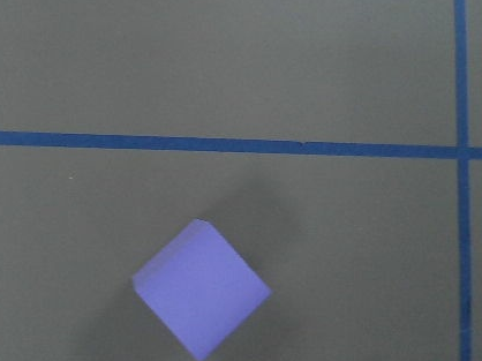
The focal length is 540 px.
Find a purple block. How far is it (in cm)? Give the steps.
Position in the image: (196, 285)
Edge pixels: (164, 321), (237, 254)
Size in pixels = sqrt((237 - 164)^2 + (321 - 254)^2) = 99 px
Physical size: about 6.0 cm
Depth = focal length * physical size / size in pixels = 540 * 6.0 / 99 = 32.7 cm
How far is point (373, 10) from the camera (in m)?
0.427
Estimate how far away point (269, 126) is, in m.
0.407
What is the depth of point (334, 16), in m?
0.422
